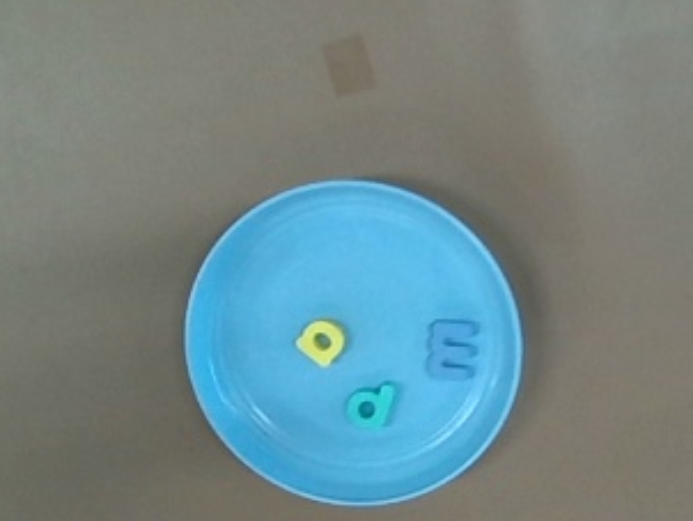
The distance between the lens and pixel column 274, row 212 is 515 mm.
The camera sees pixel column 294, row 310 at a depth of 538 mm.
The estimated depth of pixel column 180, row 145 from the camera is 533 mm.
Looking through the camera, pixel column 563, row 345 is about 524 mm away.
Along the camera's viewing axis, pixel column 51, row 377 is 573 mm out.
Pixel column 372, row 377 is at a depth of 540 mm.
